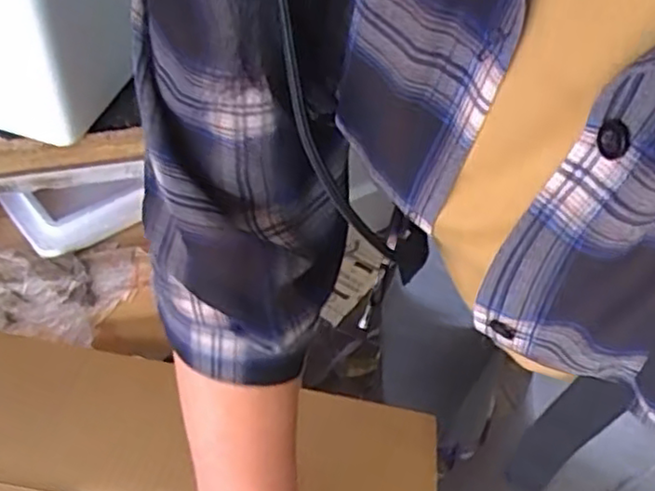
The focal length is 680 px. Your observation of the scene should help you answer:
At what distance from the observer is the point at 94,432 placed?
1.846 ft

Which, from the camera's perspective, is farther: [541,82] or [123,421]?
[123,421]

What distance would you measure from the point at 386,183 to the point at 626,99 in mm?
117

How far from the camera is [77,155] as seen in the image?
0.569 m

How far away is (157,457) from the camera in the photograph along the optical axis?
54.2 cm

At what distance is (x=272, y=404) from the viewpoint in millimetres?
398

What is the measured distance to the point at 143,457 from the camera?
54.2cm

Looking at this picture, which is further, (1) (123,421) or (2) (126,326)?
(2) (126,326)

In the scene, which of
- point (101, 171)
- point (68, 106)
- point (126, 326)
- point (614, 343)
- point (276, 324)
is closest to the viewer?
point (614, 343)

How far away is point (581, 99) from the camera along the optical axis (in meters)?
0.226

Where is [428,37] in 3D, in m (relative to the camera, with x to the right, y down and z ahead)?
(0.035, -0.072, 0.249)

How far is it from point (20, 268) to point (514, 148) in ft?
1.670

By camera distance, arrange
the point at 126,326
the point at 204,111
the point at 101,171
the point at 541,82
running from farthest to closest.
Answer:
the point at 126,326 > the point at 101,171 > the point at 204,111 > the point at 541,82

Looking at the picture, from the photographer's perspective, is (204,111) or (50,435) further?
(50,435)

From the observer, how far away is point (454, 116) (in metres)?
0.265

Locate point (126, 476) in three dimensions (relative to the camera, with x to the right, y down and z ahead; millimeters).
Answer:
(-166, 190, 530)

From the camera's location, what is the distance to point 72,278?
0.617 meters

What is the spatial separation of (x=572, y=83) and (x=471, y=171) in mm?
58

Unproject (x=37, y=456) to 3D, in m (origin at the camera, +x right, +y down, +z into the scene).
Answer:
(-0.241, 0.175, 0.532)

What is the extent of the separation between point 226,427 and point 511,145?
23.6 centimetres

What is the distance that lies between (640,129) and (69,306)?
552 millimetres

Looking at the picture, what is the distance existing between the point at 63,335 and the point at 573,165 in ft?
1.833

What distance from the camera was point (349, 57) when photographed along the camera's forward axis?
27.5 cm
